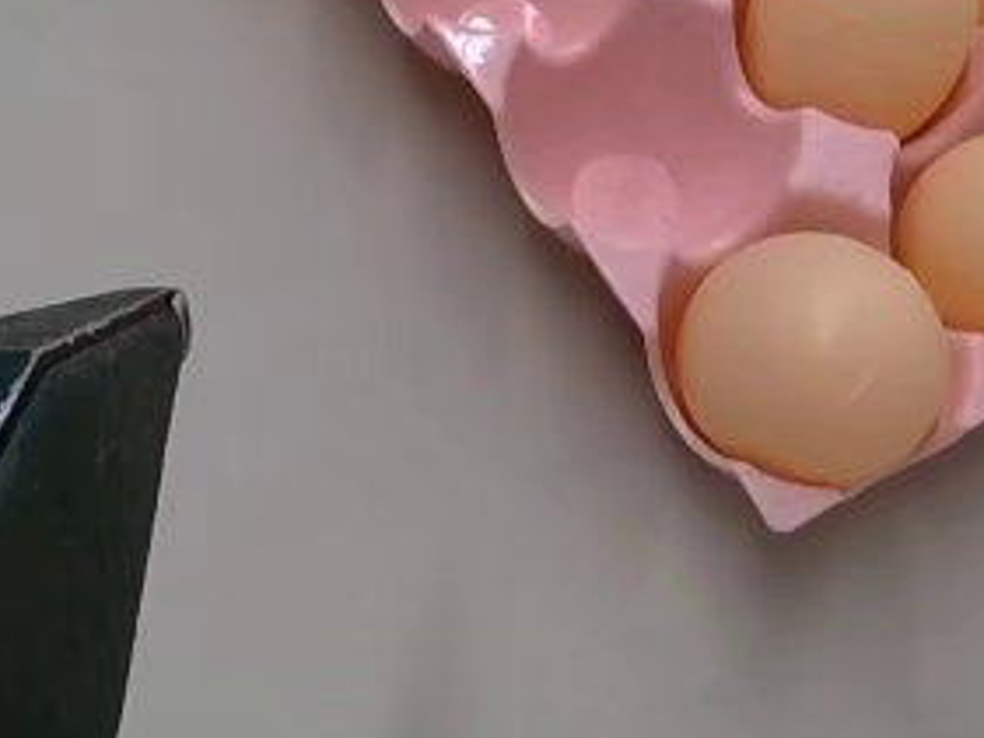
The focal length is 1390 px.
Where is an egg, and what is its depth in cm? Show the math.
Position in the image: (810, 344)
Edges: (686, 306), (940, 408)
Apparent size = sqrt((940 - 686)^2 + (408 - 306)^2) = 274 px
Actual size ≈ 3.9 cm
Depth = focal length * actual size / apparent size = 1390 * 3.9 / 274 = 19.8 cm
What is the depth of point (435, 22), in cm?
23.2
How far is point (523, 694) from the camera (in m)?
0.200
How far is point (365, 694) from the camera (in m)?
0.198
